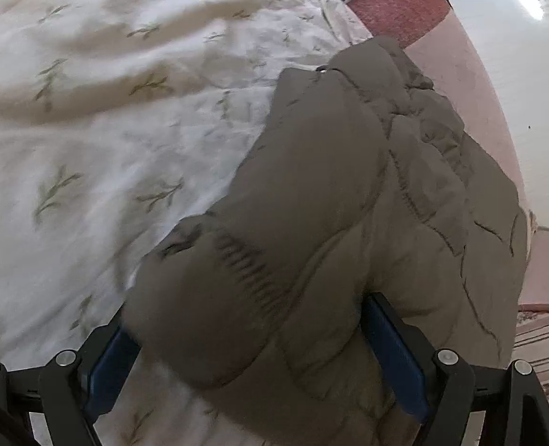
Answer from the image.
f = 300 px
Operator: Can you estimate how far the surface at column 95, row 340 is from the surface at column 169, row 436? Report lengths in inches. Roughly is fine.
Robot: Roughly 2 inches in a straight line.
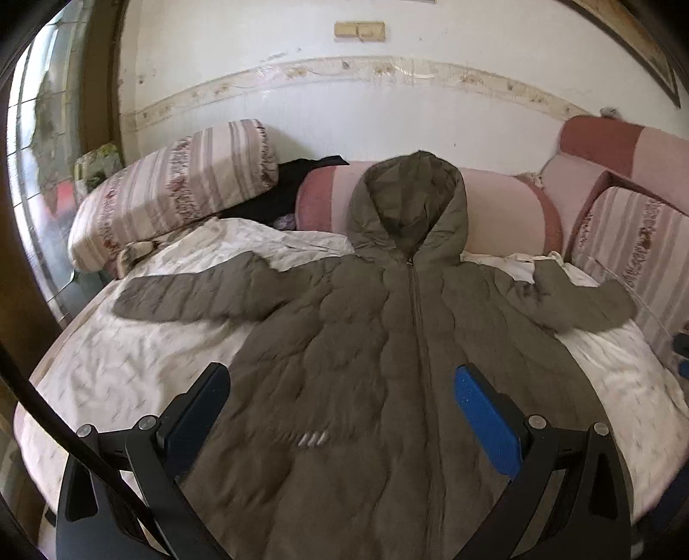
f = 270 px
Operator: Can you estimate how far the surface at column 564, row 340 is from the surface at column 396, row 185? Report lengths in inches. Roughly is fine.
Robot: Roughly 19 inches in a straight line.
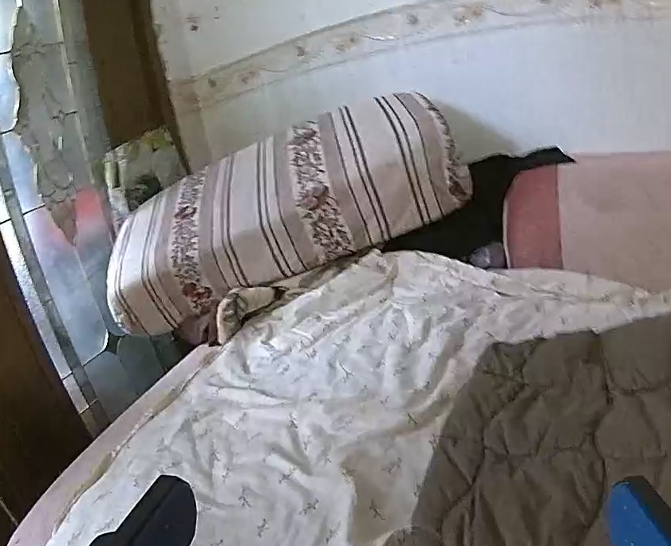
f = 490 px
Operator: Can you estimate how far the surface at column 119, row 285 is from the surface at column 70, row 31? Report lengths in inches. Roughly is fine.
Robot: Roughly 28 inches in a straight line.
